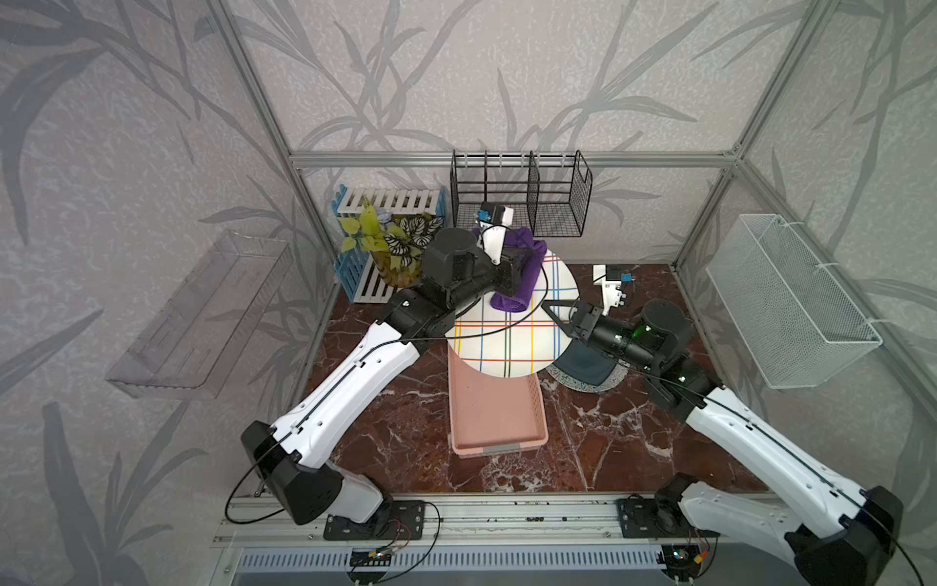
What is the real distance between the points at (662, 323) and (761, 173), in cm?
68.9
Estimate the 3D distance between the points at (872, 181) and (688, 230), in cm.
52.7
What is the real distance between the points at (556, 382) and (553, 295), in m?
0.39
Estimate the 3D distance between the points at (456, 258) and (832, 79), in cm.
85.4
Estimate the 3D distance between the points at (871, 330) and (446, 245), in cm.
72.9
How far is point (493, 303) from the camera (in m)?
0.65
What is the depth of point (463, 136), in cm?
93.7
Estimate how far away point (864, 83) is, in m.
0.66
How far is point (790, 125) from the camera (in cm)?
81.9
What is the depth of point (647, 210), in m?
1.12
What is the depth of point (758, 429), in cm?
46.2
